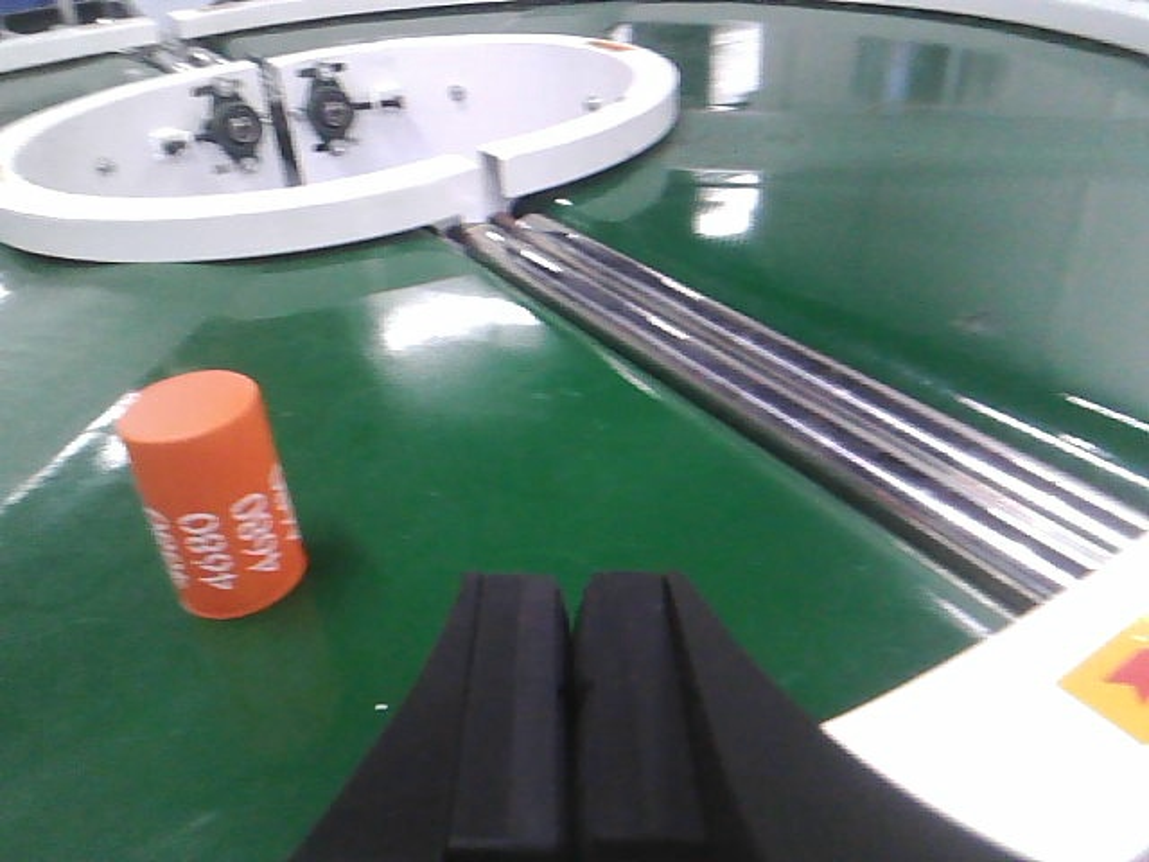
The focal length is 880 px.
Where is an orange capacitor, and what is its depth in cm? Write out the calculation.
Position in the image: (212, 494)
Opposite edges: (177, 376), (256, 613)
Size in pixels = √((256 − 177)² + (613 − 376)²) = 250 px
Actual size ≈ 8.9 cm
Depth = focal length × actual size ÷ size in pixels = 880 × 8.9 ÷ 250 = 31.3 cm
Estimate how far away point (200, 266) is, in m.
0.60
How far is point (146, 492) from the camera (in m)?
0.29
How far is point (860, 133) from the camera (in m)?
0.76
